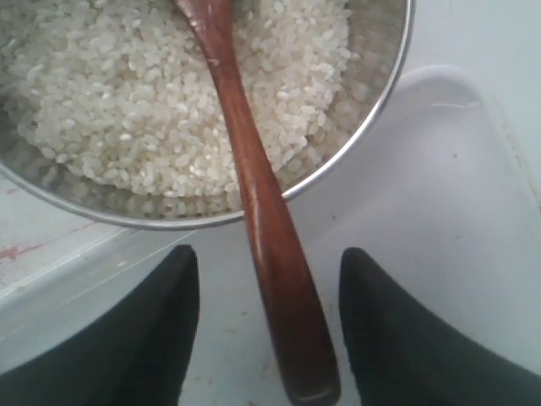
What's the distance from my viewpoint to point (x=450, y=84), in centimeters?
19.7 centimeters
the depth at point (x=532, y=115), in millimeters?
203 millimeters
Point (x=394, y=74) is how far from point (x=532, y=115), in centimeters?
11.7 centimeters
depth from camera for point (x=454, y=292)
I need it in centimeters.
19.5 centimeters
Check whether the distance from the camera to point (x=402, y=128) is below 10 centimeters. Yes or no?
no
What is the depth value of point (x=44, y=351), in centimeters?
16.9 centimeters
